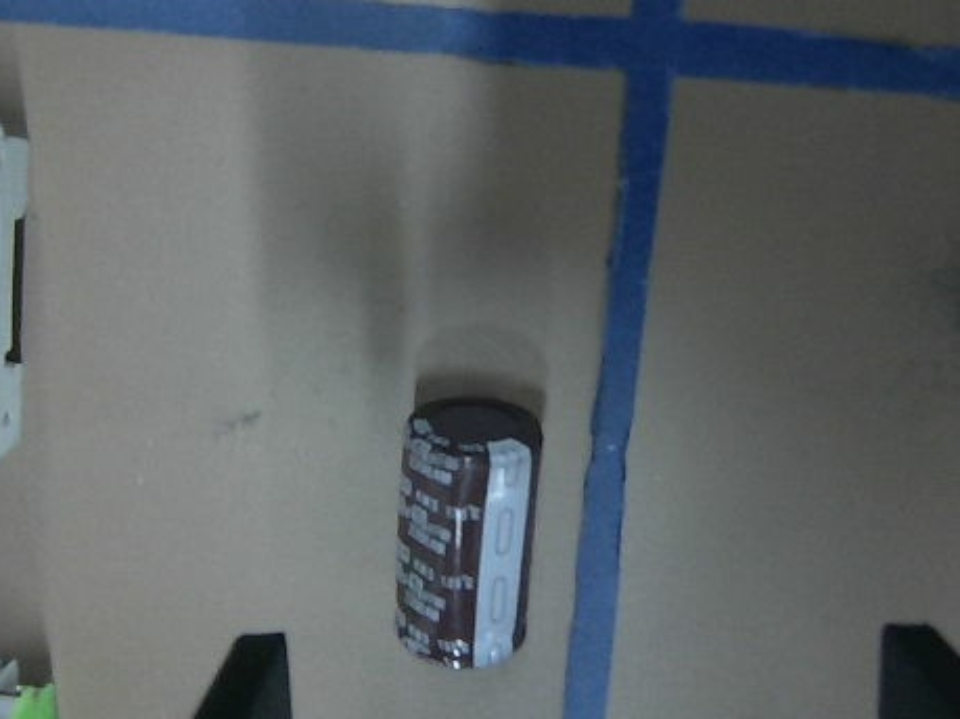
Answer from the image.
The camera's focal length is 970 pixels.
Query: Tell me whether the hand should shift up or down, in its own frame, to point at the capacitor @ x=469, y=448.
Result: up
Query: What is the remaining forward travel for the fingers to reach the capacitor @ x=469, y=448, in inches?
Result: 1.5 inches
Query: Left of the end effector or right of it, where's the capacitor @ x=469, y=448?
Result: left
